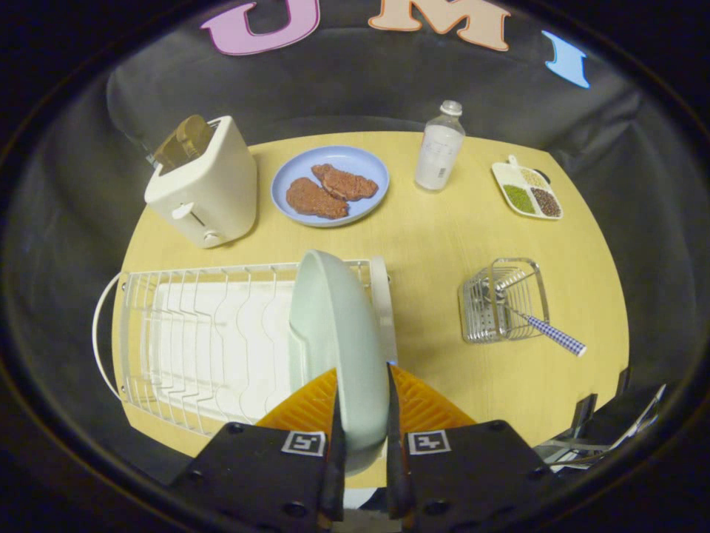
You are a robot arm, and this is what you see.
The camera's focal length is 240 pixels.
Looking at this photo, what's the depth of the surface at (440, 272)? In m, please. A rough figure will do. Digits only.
0.34
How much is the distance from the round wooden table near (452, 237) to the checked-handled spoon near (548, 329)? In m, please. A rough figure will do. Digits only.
0.23
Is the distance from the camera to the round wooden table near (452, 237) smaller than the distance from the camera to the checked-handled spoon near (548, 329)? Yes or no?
No
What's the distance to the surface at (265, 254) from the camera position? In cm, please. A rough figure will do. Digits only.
37
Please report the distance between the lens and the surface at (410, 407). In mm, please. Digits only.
83
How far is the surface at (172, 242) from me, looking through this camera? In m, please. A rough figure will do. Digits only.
0.39
